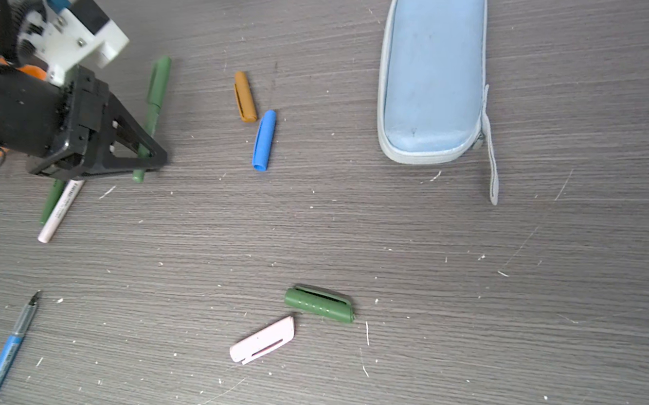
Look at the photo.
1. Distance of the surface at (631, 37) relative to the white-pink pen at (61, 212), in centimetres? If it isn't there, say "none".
56.7
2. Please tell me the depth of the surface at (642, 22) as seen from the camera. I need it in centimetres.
30.8
